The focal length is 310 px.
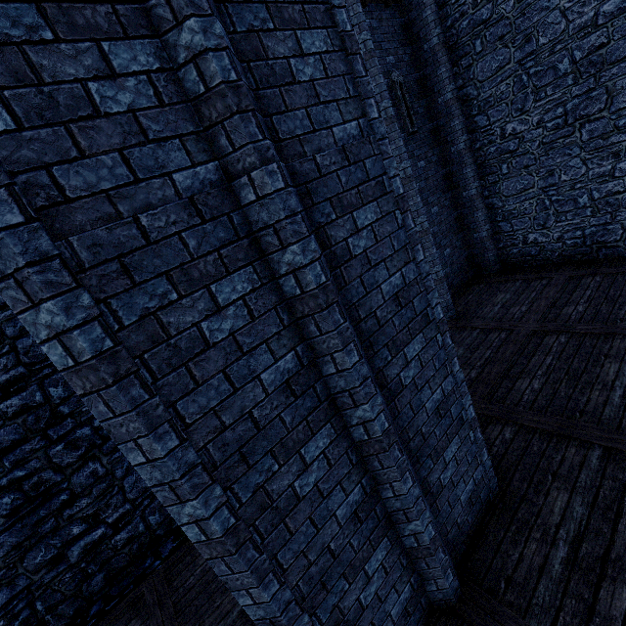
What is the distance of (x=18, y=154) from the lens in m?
1.58

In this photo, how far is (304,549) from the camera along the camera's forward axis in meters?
2.59

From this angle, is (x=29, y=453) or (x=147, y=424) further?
(x=29, y=453)

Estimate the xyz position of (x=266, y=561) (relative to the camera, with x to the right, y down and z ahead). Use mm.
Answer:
(-353, 1892, 2379)

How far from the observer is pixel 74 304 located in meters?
1.70

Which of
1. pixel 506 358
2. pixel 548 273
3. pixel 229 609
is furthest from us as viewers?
pixel 548 273

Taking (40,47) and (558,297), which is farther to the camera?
(558,297)

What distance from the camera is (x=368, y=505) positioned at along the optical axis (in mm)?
3018

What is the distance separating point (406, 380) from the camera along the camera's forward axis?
3.34 meters

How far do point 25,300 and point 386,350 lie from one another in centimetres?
275

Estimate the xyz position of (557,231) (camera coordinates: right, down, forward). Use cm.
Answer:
(749, -251, 961)

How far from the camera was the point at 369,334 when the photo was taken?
119 inches

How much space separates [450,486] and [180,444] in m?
3.38

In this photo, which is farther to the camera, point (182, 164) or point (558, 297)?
point (558, 297)

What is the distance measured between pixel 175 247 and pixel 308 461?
195 centimetres

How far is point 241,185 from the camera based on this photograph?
7.20ft

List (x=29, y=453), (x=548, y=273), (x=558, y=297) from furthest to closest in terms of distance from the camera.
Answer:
(x=548, y=273) → (x=558, y=297) → (x=29, y=453)

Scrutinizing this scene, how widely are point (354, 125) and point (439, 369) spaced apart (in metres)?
2.76

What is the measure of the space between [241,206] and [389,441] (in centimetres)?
242

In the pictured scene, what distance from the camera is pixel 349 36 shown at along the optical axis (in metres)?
2.84

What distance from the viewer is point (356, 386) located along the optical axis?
8.81 feet

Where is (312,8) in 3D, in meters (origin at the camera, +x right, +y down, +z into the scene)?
(0.00, -2.55, 2.62)

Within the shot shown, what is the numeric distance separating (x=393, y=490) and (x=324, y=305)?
6.62 ft
